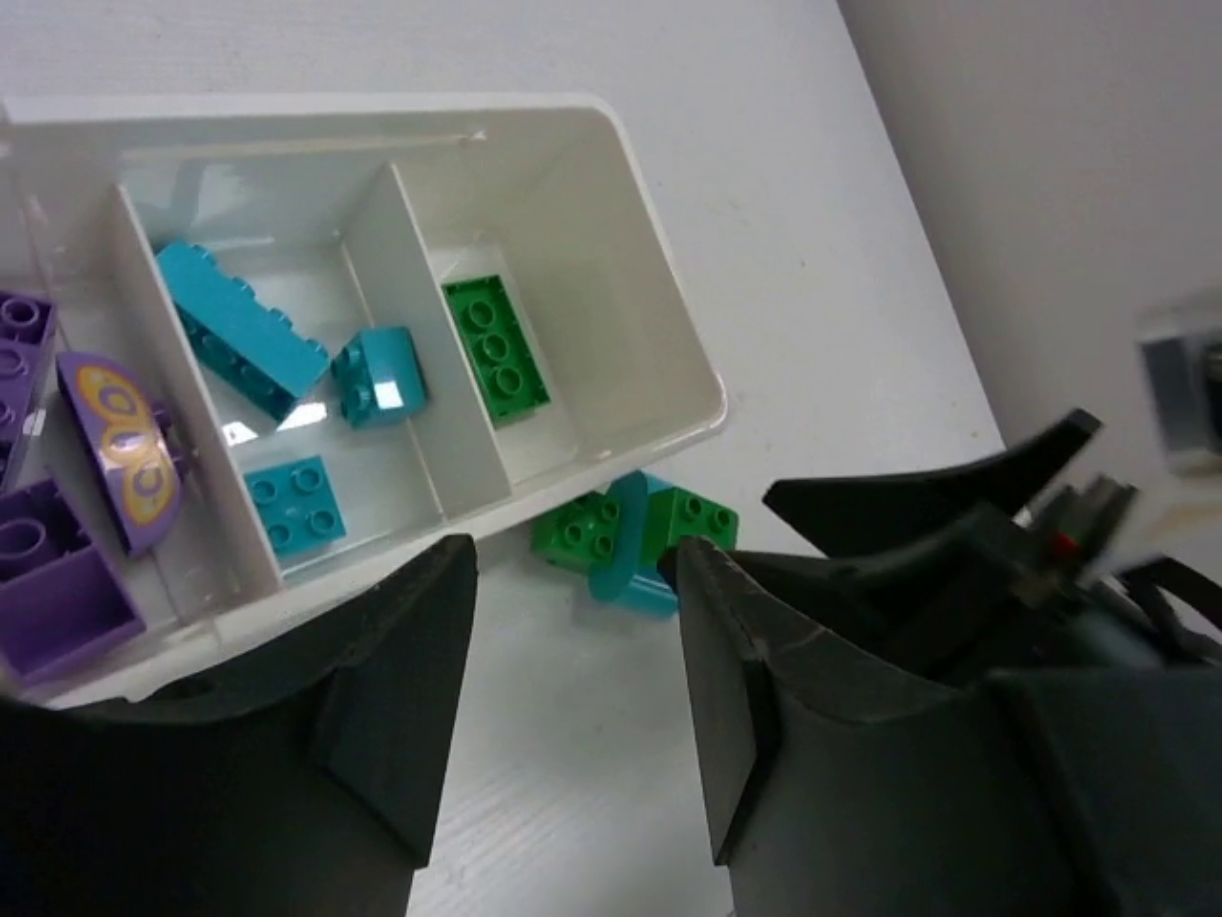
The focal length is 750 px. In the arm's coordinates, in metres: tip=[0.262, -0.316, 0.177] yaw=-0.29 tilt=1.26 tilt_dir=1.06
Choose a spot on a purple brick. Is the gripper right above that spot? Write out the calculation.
Purple brick: at (65, 610)
Where the gripper would land: (350, 623)
Offset right in the picture ≈ -0.088 m
Offset up in the picture ≈ -0.004 m
Picture right, in the arm's axes = (cos(yaw), sin(yaw)) = (cos(-0.29), sin(-0.29)) = (0.958, -0.286)
Picture up, in the arm's axes = (-sin(yaw), cos(yaw)) = (0.286, 0.958)
Move = offset right × picture right + offset up × picture up = -0.088 × (0.958, -0.286) + (-0.004) × (0.286, 0.958) = (-0.085, 0.021) m
Goal = tip + move = (0.262, -0.316) + (-0.085, 0.021) = (0.177, -0.295) m
Distance to move = √((-0.085)² + 0.021²) = 0.088 m
Lined up (within 0.02 m)? 0.088 ≥ 0.02, so no
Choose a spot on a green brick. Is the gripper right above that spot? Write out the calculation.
Green brick: at (499, 354)
Where the gripper would land: (350, 623)
Offset right in the picture ≈ 0.050 m
Offset up in the picture ≈ 0.120 m
Picture right, in the arm's axes = (cos(yaw), sin(yaw)) = (cos(-0.29), sin(-0.29)) = (0.958, -0.286)
Picture up, in the arm's axes = (-sin(yaw), cos(yaw)) = (0.286, 0.958)
Move = offset right × picture right + offset up × picture up = 0.050 × (0.958, -0.286) + 0.120 × (0.286, 0.958) = (0.082, 0.101) m
Goal = tip + move = (0.262, -0.316) + (0.082, 0.101) = (0.344, -0.215) m
Distance to move = √(0.082² + 0.101²) = 0.130 m
Lined up (within 0.02 m)? 0.130 ≥ 0.02, so no
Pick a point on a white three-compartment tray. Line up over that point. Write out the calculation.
White three-compartment tray: at (363, 201)
Where the gripper would land: (350, 623)
Offset right in the picture ≈ -0.023 m
Offset up in the picture ≈ 0.151 m
Picture right, in the arm's axes = (cos(yaw), sin(yaw)) = (cos(-0.29), sin(-0.29)) = (0.958, -0.286)
Picture up, in the arm's axes = (-sin(yaw), cos(yaw)) = (0.286, 0.958)
Move = offset right × picture right + offset up × picture up = -0.023 × (0.958, -0.286) + 0.151 × (0.286, 0.958) = (0.021, 0.151) m
Goal = tip + move = (0.262, -0.316) + (0.021, 0.151) = (0.283, -0.165) m
Distance to move = √(0.021² + 0.151²) = 0.152 m
Lined up before moving (within 0.02 m)? 0.152 ≥ 0.02, so no
